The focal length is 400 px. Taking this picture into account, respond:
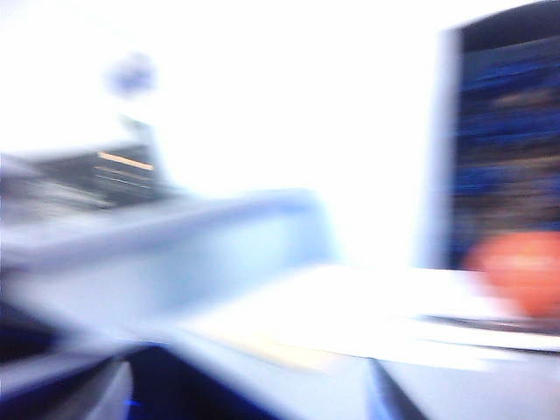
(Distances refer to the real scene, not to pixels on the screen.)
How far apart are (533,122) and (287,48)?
55.5cm

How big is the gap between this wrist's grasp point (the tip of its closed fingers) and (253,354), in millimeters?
233

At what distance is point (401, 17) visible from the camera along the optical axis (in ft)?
2.448

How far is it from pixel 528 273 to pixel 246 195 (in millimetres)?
481

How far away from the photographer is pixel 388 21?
76.2cm

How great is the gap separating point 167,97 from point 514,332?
45.38 inches

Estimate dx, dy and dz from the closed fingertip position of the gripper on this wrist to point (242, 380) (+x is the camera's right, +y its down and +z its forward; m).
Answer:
(-0.021, 0.084, 0.186)

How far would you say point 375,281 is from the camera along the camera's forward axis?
0.462 m

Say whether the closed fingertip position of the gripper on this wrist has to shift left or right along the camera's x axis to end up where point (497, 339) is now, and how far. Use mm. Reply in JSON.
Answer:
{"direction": "right", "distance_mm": 169}

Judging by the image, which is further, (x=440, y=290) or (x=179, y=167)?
(x=179, y=167)

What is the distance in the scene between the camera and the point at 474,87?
621mm

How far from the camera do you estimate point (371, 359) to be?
0.970 feet

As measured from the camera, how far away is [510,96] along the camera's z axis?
589 mm

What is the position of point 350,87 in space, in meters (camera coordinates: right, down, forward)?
(0.136, -0.253, 0.831)

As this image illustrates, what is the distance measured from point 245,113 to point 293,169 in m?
0.213

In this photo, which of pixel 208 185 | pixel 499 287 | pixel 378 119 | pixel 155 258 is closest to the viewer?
pixel 499 287

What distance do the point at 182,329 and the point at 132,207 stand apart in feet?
2.982

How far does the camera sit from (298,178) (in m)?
0.942

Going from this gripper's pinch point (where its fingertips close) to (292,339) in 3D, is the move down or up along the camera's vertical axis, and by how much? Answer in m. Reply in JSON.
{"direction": "down", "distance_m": 0.072}

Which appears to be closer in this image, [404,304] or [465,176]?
[404,304]

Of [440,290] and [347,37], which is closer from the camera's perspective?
[440,290]

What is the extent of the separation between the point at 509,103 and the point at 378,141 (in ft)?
0.848

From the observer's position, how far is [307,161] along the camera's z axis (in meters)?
0.921

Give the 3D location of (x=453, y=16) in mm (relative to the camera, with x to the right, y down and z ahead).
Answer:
(291, -332, 689)

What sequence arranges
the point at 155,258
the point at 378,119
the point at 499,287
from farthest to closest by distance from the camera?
1. the point at 378,119
2. the point at 155,258
3. the point at 499,287

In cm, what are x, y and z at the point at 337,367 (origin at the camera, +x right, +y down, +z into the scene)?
(3.8, 11.5, 28.9)

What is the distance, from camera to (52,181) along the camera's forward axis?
1.211 m
